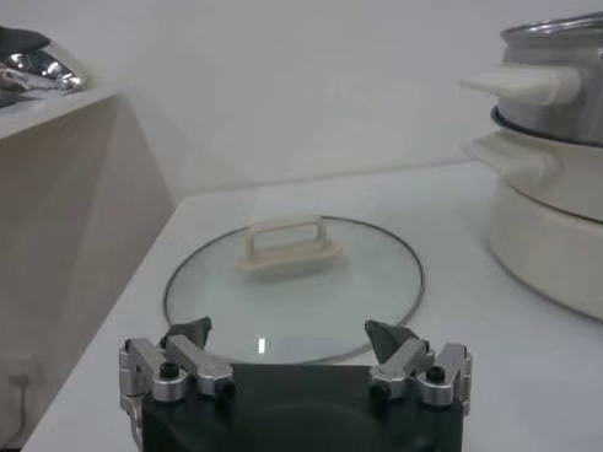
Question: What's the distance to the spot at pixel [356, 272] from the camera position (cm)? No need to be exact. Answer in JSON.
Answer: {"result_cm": 44}

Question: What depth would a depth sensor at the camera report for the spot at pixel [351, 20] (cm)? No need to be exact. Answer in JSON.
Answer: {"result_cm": 61}

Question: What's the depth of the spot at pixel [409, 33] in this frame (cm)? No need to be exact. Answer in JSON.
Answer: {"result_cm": 62}

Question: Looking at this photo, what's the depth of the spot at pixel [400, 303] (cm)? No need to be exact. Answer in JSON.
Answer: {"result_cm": 39}

